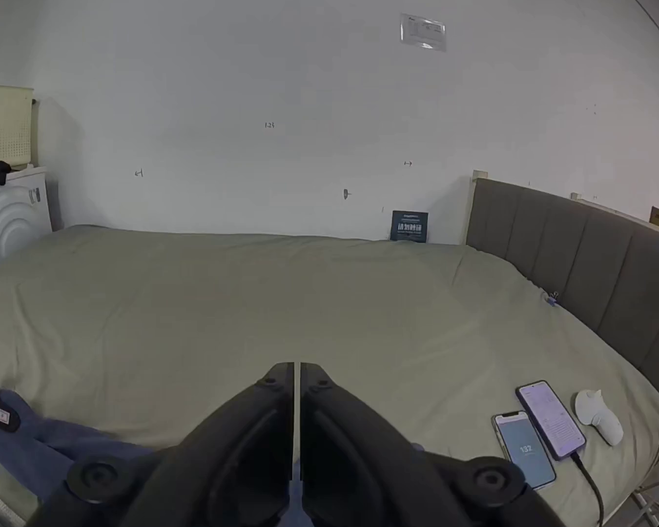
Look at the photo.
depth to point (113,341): 40.7 centimetres
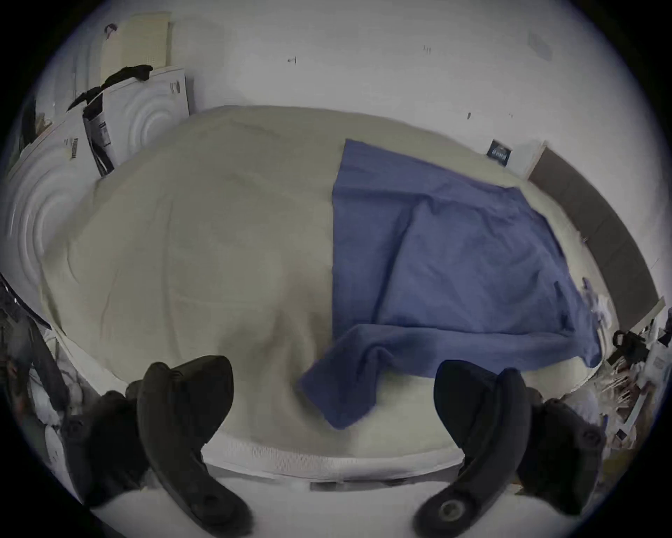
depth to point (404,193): 28.0 centimetres
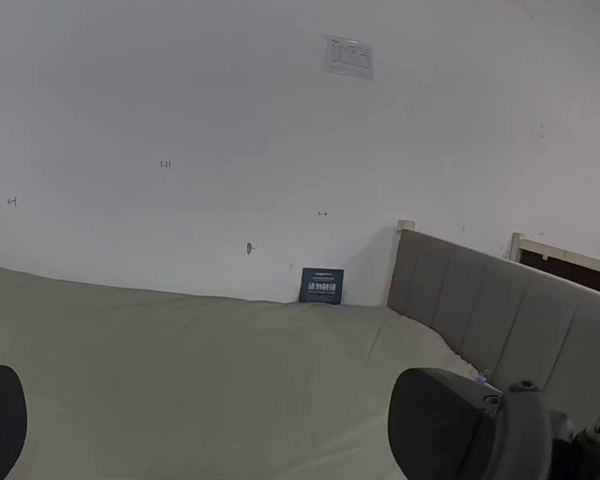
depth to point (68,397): 44.9 centimetres
